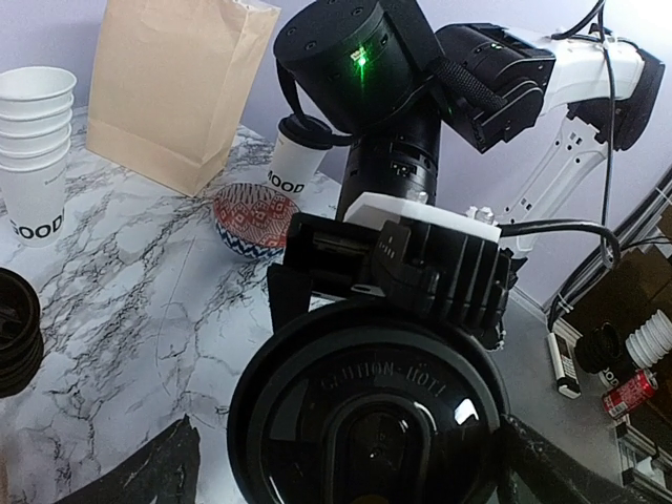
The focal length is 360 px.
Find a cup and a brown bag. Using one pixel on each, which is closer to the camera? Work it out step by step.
Cup: at (297, 156), depth ≈ 50.6 cm
Brown bag: at (179, 62), depth ≈ 34.9 cm
Depths: 34.9 < 50.6
Closer to the camera: brown bag
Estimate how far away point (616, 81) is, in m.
0.237
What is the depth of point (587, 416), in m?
0.494
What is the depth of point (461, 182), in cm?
66.3
